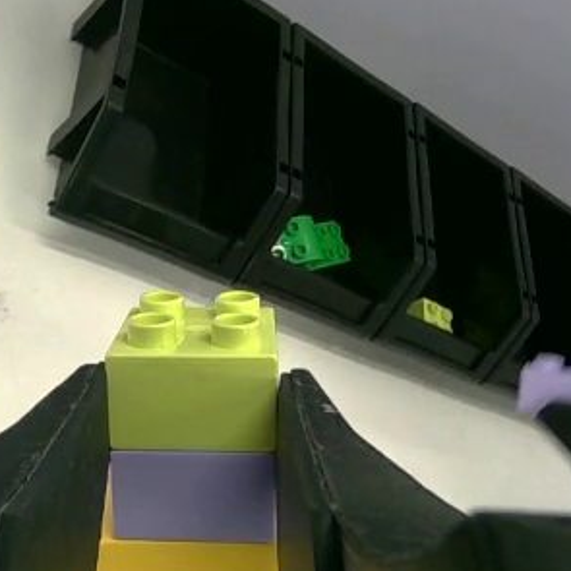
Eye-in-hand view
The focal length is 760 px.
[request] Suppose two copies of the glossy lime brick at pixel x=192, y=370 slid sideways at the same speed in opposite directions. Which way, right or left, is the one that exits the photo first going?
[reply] left
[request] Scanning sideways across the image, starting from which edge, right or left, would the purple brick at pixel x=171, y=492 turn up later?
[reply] right
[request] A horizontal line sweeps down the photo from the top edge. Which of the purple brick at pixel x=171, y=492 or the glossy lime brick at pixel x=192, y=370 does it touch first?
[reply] the glossy lime brick
